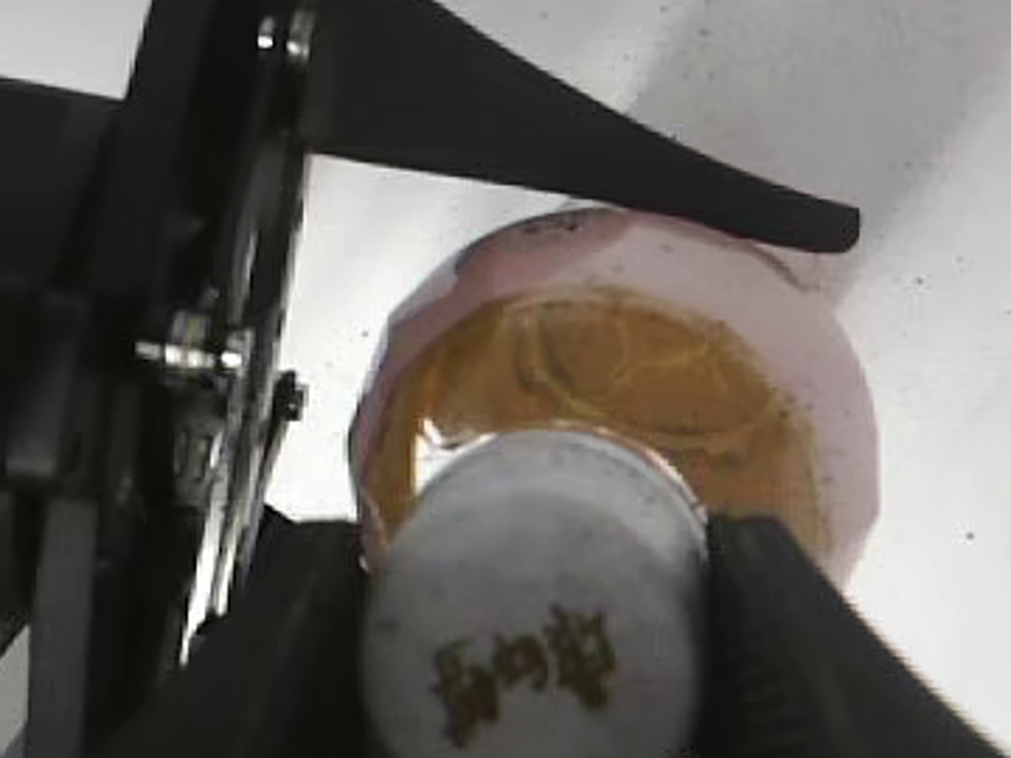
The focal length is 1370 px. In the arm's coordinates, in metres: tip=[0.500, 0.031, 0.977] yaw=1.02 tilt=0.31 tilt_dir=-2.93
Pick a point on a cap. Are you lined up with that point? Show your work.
Cap: at (532, 666)
Going straight down, the gripper lands at: (541, 624)
Error right in the picture ≈ 0.002 m
Error up in the picture ≈ 0.002 m
Picture right, in the arm's axes = (cos(yaw), sin(yaw)) = (cos(1.02), sin(1.02)) = (0.523, 0.852)
Picture up, in the arm's axes = (-sin(yaw), cos(yaw)) = (-0.852, 0.523)
Move = error right · picture right + error up · picture up = 0.002 · (0.523, 0.852) + 0.002 · (-0.852, 0.523) = (-0.001, 0.003) m
Goal = tip + move = (0.500, 0.031) + (-0.001, 0.003) = (0.499, 0.034) m
Distance to move = √((-0.001)² + 0.003²) = 0.003 m
Lined up (within 0.02 m)? 0.003 < 0.02, so yes
